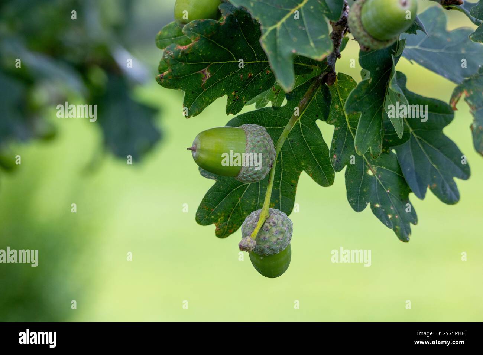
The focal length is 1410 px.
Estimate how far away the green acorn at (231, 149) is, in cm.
47.4
